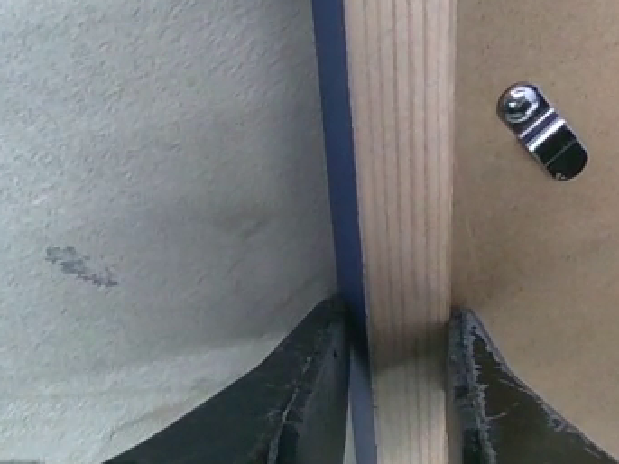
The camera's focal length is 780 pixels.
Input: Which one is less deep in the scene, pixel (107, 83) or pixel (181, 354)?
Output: pixel (107, 83)
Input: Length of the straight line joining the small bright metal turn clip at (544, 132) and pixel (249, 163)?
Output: 5.0 cm
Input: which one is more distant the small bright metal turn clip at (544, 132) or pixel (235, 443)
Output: the small bright metal turn clip at (544, 132)
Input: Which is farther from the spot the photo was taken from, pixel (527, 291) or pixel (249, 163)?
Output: pixel (527, 291)
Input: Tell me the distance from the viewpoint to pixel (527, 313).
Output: 15.8 cm
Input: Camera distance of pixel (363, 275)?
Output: 12.5 cm
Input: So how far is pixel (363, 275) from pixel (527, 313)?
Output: 5.1 cm
